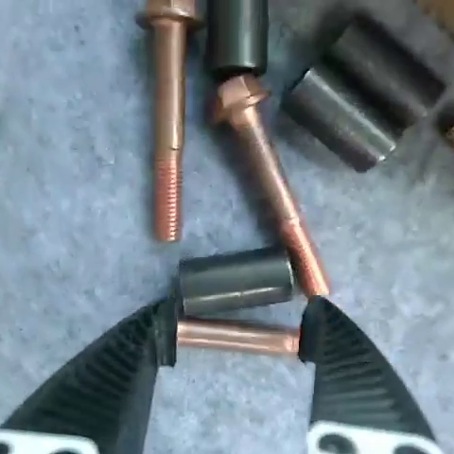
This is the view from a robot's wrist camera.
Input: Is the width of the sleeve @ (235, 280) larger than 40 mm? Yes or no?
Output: No
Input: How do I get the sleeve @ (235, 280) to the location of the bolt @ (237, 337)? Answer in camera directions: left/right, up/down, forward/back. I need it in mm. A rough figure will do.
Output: Right by 1 mm / down by 19 mm / forward by 7 mm
